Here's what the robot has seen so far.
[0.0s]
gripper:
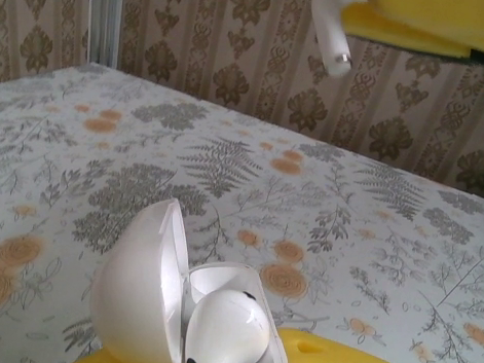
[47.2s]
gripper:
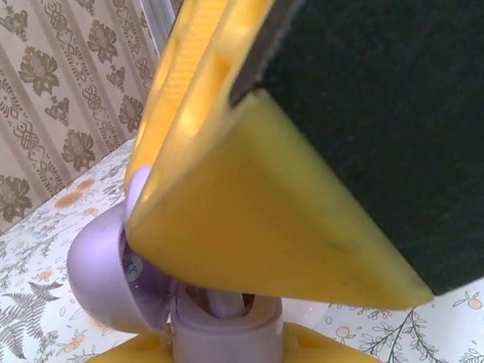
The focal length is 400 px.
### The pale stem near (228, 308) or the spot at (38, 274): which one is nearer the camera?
The pale stem near (228, 308).

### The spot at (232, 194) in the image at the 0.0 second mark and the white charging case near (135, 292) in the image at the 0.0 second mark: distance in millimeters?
368 millimetres.

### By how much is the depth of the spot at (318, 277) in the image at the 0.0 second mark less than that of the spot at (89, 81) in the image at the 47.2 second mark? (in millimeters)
339 millimetres.

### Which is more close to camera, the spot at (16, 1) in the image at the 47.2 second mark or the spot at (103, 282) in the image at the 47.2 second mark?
The spot at (103, 282) in the image at the 47.2 second mark.

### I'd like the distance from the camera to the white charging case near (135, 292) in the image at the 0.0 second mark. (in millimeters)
59 millimetres.

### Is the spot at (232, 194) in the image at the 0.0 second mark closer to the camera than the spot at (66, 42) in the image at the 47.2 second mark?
Yep.

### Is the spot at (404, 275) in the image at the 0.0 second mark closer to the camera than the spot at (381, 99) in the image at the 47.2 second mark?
Nope.

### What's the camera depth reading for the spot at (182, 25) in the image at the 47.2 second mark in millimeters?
80 millimetres.

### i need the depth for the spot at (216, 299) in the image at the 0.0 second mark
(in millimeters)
70 millimetres.

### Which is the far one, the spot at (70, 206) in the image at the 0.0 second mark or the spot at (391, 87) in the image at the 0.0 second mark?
The spot at (391, 87) in the image at the 0.0 second mark.

